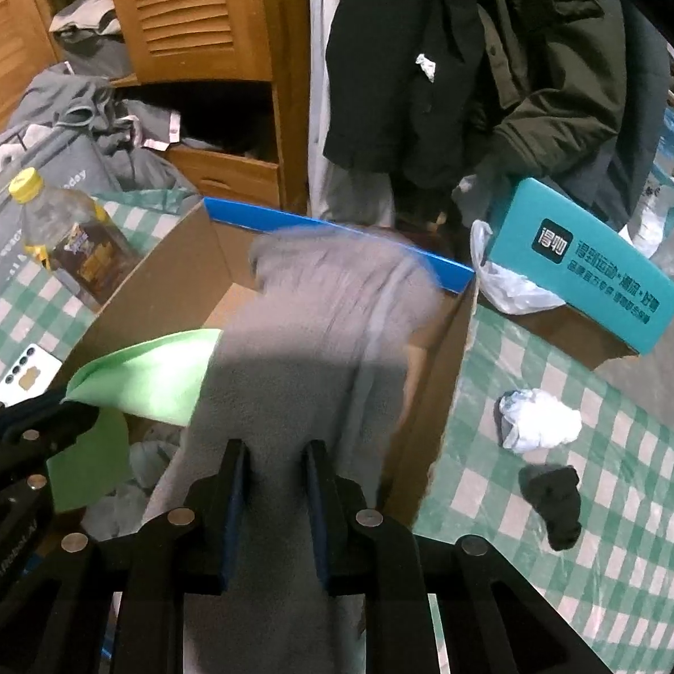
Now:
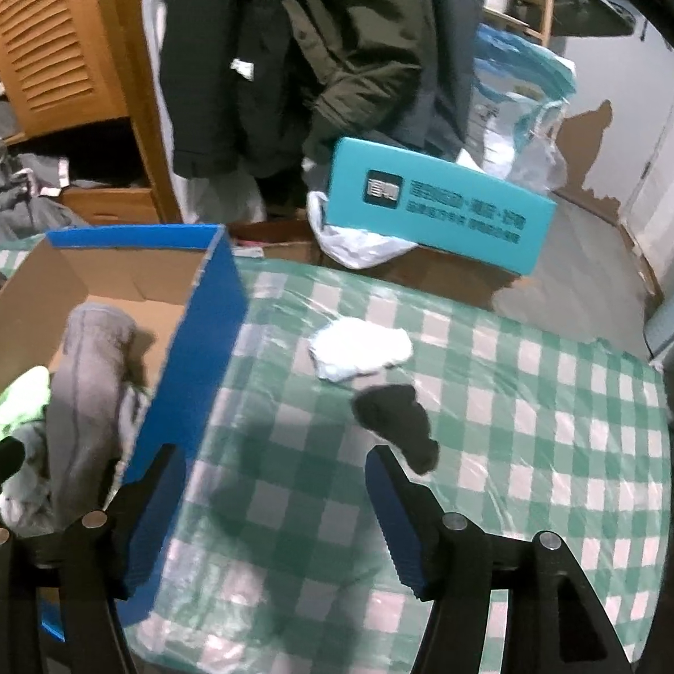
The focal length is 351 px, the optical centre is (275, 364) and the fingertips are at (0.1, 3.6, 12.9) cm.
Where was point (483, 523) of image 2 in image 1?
[583, 596]
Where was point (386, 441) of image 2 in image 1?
[537, 515]
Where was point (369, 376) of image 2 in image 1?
[540, 450]
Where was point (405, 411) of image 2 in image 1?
[568, 493]
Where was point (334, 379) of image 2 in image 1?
[516, 451]
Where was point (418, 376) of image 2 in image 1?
[571, 454]
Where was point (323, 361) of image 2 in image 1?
[519, 434]
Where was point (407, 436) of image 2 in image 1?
[563, 517]
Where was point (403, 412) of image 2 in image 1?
[566, 494]
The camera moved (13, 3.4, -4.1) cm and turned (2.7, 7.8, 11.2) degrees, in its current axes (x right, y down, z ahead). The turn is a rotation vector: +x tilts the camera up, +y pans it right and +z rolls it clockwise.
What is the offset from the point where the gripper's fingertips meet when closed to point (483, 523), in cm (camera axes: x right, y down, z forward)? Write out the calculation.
In image 1: (583, 596)
Lens distortion: too large to triangulate
Estimated depth ≈ 25.7 cm
Right of the camera ≈ 19.1 cm
Down from the camera ≈ 14.6 cm
From the fingertips = (right, down, depth) - fingertips = (19.1, 14.6, 25.7) - (0.1, 3.6, 12.9) = (19.0, 11.0, 12.8) cm
If I closed now, would that point be between the fingertips? no
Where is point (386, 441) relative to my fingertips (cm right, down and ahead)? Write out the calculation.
In image 1: (537, 515)
Lens distortion: too large to triangulate
Estimated depth ≈ 29.5 cm
Right of the camera ≈ 9.8 cm
Down from the camera ≈ 6.8 cm
From the fingertips = (right, down, depth) - fingertips = (9.8, 6.8, 29.5) - (0.1, 3.6, 12.9) = (9.7, 3.2, 16.6) cm
If I closed now, would that point be between the fingertips? no
